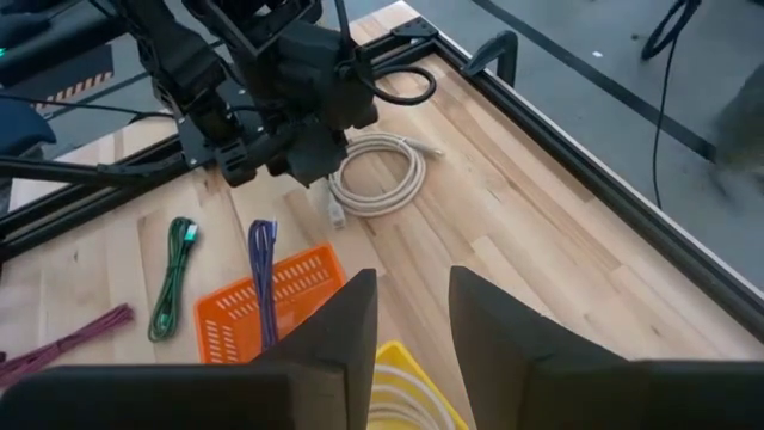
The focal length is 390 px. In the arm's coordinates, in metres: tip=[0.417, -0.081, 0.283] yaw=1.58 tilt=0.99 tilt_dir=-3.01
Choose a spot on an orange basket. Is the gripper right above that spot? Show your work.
Orange basket: pixel (308, 275)
Spot straight below the gripper: (453, 425)
Error right in the picture ≈ -0.139 m
Error up in the picture ≈ 0.146 m
Picture right, in the arm's axes = (cos(yaw), sin(yaw)) = (cos(1.58), sin(1.58)) = (-0.009, 1.000)
Picture up, in the arm's axes = (-sin(yaw), cos(yaw)) = (-1.000, -0.009)
Move = error right * picture right + error up * picture up = -0.139 * (-0.009, 1.000) + 0.146 * (-1.000, -0.009) = (-0.145, -0.140) m
Goal = tip + move = (0.417, -0.081) + (-0.145, -0.140) = (0.272, -0.221) m
Length of the move = sqrt((-0.145)^2 + (-0.140)^2) = 0.202 m
Lined up (within 0.02 m)? 0.202 >= 0.02, so no
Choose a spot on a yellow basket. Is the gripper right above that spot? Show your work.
Yellow basket: pixel (394, 356)
Spot straight below the gripper: (453, 425)
Error right in the picture ≈ -0.043 m
Error up in the picture ≈ 0.048 m
Picture right, in the arm's axes = (cos(yaw), sin(yaw)) = (cos(1.58), sin(1.58)) = (-0.009, 1.000)
Picture up, in the arm's axes = (-sin(yaw), cos(yaw)) = (-1.000, -0.009)
Move = error right * picture right + error up * picture up = -0.043 * (-0.009, 1.000) + 0.048 * (-1.000, -0.009) = (-0.048, -0.043) m
Goal = tip + move = (0.417, -0.081) + (-0.048, -0.043) = (0.369, -0.124) m
Length of the move = sqrt((-0.048)^2 + (-0.043)^2) = 0.064 m
Lined up (within 0.02 m)? 0.064 >= 0.02, so no
